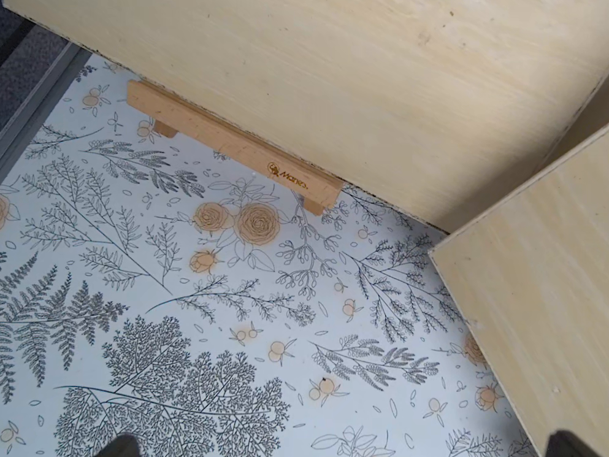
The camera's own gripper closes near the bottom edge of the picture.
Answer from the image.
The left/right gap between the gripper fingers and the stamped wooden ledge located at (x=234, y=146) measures 8 cm to the left.
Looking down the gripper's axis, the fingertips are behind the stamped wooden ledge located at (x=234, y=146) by 26 cm.
